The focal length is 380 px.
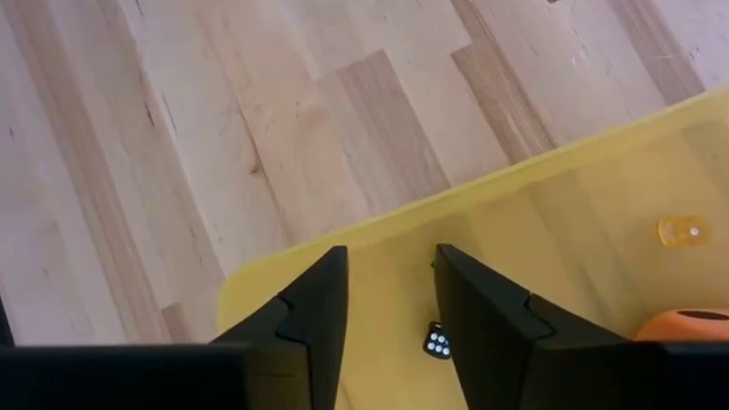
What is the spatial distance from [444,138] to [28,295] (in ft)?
0.87

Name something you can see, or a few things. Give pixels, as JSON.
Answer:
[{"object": "small black die", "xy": [437, 343]}]

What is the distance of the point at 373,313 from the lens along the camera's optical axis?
202mm

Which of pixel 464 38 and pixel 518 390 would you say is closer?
pixel 518 390

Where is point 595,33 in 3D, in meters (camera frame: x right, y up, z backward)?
(0.119, 0.088, -0.195)

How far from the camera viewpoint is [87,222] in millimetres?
231

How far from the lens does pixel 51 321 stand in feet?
0.76

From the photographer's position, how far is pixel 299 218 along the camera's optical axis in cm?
21.2

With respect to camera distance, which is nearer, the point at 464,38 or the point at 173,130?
the point at 464,38

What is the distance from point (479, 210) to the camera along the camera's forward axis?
0.20 meters

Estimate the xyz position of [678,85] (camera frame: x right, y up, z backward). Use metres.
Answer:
(0.156, 0.059, -0.188)

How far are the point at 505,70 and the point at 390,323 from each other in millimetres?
146

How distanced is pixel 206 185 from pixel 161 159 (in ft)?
0.11

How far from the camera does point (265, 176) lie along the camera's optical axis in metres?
0.22

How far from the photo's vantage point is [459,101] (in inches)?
8.00

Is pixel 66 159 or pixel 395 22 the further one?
pixel 66 159

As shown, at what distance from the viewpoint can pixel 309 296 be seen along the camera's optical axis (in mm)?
74

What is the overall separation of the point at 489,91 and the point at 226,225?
0.16 meters
